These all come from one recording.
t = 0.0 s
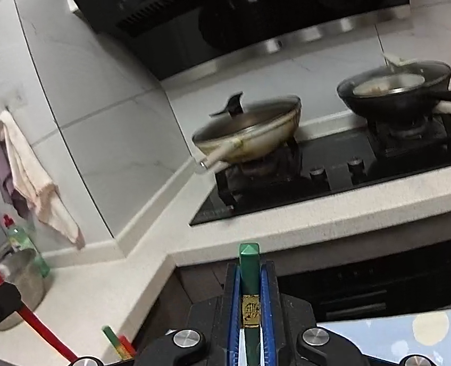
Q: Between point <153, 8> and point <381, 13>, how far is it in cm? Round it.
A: Around 68 centimeters.
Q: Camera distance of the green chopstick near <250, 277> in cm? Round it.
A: Around 11 centimeters.
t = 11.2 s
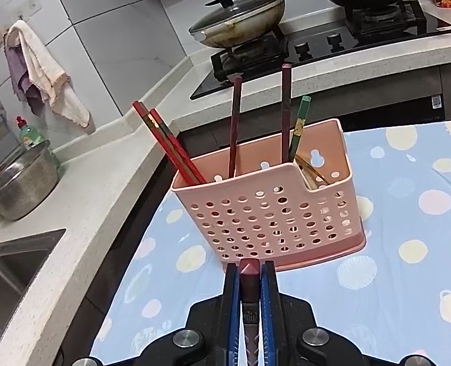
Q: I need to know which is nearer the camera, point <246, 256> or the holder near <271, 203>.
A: The holder near <271, 203>.
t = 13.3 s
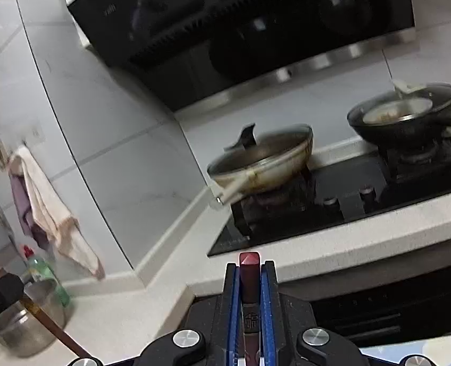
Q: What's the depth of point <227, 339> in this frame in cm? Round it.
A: Around 8 centimeters.
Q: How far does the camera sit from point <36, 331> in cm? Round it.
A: Around 68 centimeters.
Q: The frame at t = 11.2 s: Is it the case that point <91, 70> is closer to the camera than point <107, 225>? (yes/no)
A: No.
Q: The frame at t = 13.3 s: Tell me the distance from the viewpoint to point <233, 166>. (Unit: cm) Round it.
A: Around 88 centimeters.
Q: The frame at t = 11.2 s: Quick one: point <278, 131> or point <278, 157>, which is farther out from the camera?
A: Point <278, 131>.
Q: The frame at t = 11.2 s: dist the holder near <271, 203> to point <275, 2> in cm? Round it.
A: Around 76 centimeters.
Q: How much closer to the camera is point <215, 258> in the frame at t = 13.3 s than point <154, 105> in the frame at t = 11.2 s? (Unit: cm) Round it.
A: 19 centimeters.
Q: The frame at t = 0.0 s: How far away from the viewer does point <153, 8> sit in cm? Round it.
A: Around 83 centimeters.
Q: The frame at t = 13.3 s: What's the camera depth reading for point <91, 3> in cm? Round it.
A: Around 75 centimeters.
